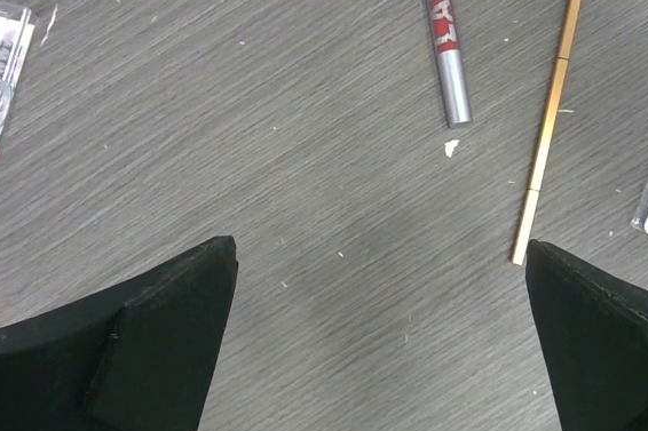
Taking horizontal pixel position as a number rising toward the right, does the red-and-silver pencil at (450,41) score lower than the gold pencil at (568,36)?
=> yes
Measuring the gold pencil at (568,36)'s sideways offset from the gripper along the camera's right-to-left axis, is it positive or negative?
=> negative
